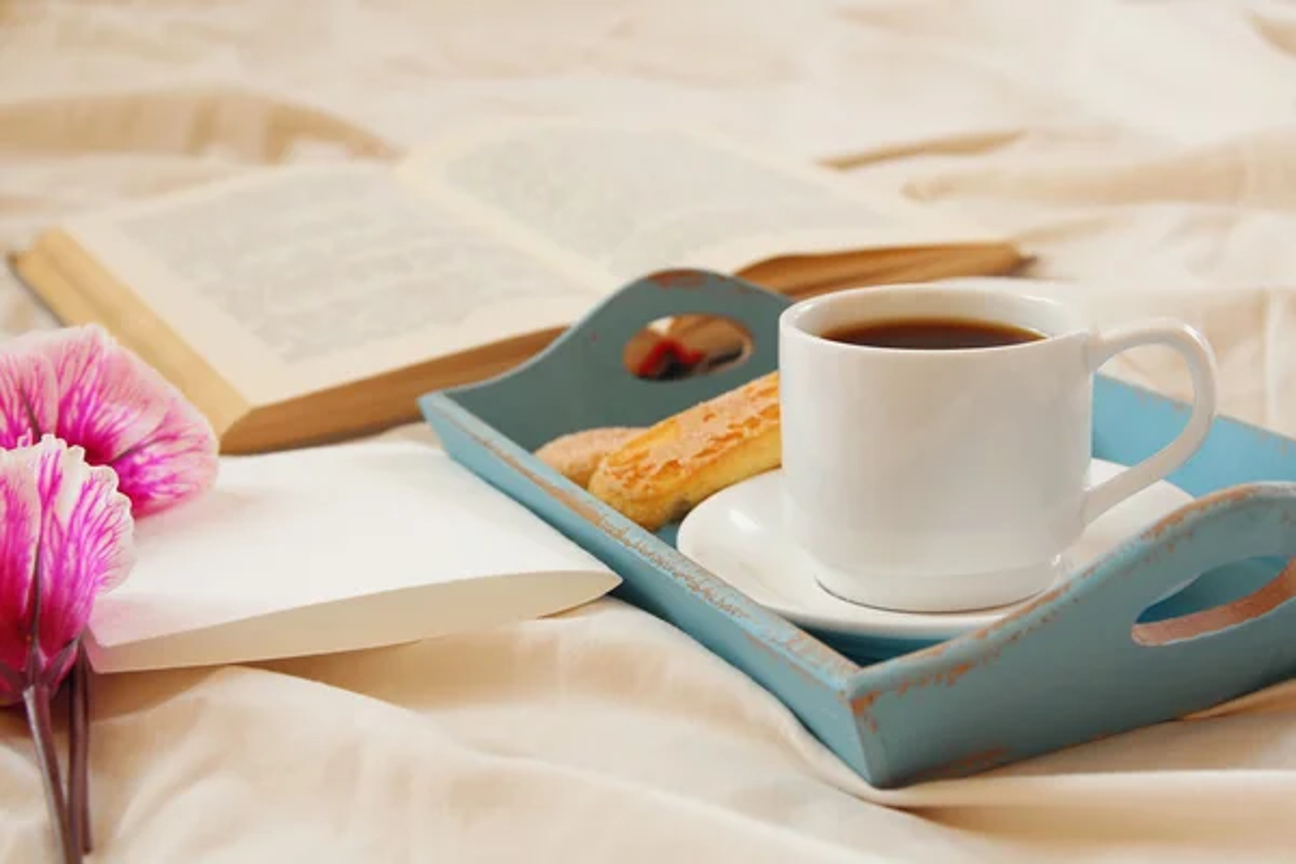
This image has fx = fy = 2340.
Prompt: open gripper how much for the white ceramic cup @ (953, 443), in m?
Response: 0.08 m

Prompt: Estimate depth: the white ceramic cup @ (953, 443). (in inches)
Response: 22 in

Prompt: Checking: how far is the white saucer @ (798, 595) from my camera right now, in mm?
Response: 584 mm

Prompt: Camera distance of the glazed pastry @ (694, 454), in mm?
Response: 638 mm

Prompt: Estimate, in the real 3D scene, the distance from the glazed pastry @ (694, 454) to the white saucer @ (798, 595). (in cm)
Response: 7 cm

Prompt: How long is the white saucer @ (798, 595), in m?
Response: 0.13 m

